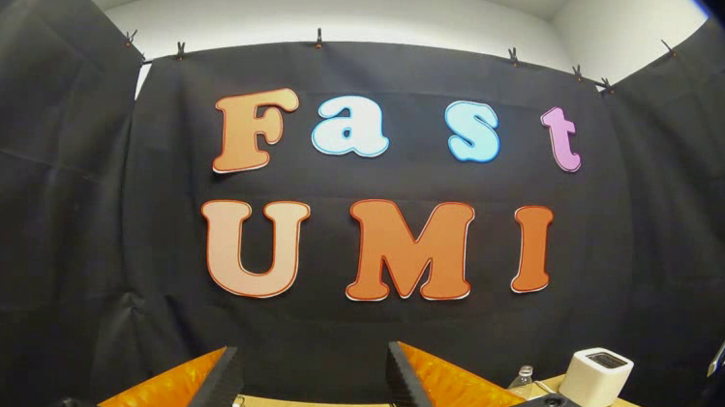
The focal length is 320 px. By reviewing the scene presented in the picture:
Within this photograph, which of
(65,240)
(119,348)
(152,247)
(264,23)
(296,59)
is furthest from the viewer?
(264,23)

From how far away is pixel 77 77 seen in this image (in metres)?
0.471

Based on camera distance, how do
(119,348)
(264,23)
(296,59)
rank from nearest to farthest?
(119,348)
(296,59)
(264,23)

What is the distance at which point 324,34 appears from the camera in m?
0.970

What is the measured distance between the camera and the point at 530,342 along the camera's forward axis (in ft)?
2.415

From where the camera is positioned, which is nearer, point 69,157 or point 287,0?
point 69,157

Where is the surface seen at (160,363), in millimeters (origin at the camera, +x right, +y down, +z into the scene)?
(-549, 524, 627)

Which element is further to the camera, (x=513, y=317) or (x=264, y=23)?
(x=264, y=23)

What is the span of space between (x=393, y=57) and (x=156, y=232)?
949 millimetres

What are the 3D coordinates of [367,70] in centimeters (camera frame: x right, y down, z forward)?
(3.0, -46.5, 87.6)

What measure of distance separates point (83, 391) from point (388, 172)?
100.3 centimetres

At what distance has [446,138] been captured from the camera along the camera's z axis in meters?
0.842

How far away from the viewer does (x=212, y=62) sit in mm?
869

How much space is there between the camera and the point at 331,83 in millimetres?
860

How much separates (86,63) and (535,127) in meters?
1.339

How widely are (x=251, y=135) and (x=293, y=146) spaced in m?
0.131

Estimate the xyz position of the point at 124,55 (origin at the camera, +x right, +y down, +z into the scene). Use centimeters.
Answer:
(-75.9, -58.4, 68.9)

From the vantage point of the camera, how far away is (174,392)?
0.077 m

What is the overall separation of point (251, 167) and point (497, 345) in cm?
91.5

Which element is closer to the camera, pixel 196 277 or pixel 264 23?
pixel 196 277

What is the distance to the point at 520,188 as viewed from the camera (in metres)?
0.823

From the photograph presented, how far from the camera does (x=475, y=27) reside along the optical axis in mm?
2083

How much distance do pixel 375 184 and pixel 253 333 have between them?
576 mm
